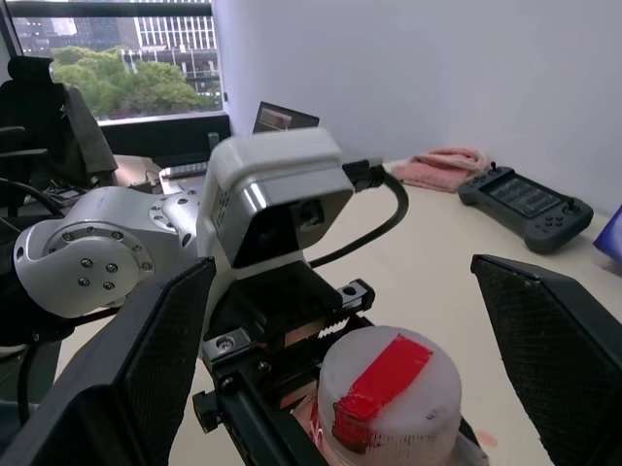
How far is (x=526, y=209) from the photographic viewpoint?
0.56 m

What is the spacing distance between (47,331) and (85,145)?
1357mm

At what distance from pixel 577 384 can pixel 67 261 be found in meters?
0.23

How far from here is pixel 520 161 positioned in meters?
0.71

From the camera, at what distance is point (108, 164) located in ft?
4.62

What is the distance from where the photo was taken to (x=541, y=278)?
0.253ft

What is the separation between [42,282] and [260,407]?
162mm

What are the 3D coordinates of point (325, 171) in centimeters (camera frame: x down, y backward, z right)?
(-2.1, -13.0, 0.6)

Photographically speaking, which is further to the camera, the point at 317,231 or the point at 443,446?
the point at 317,231

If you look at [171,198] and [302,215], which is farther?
[171,198]

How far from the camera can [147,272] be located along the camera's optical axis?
221 mm

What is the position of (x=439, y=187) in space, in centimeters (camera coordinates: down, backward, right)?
(-8.7, -72.0, 25.0)

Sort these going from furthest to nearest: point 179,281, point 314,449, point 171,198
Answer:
point 171,198 > point 314,449 > point 179,281

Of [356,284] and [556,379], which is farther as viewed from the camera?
[356,284]

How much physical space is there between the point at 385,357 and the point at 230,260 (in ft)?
0.23

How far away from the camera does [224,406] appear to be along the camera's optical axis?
0.426ft

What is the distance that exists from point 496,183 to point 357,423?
62.7 centimetres

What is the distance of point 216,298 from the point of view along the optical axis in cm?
16.6

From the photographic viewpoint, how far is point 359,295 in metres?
0.16

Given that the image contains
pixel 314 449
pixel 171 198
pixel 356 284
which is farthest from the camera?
pixel 171 198

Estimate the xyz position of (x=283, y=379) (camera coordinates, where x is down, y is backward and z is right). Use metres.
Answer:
(0.055, -0.145, -0.009)

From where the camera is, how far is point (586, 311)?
68mm

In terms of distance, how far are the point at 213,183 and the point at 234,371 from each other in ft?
0.22
